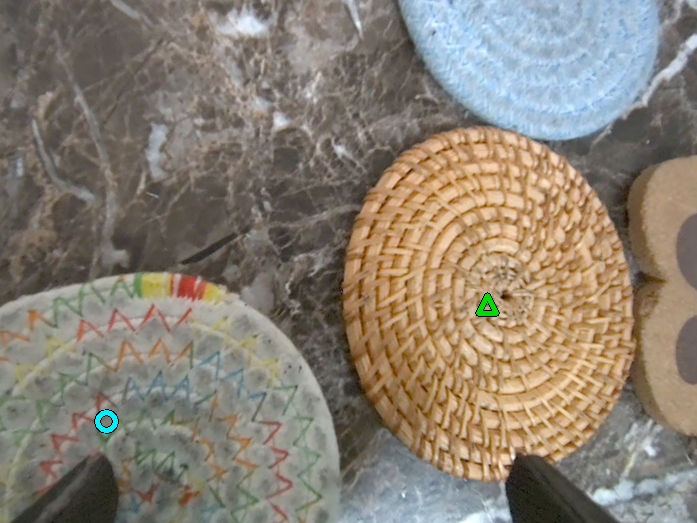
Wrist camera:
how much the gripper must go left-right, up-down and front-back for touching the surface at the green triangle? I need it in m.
right 0.058, up 0.016 and forward 0.046

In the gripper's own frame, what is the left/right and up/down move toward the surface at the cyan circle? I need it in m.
left 0.051 and up 0.008

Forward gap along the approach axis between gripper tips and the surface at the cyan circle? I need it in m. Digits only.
0.011

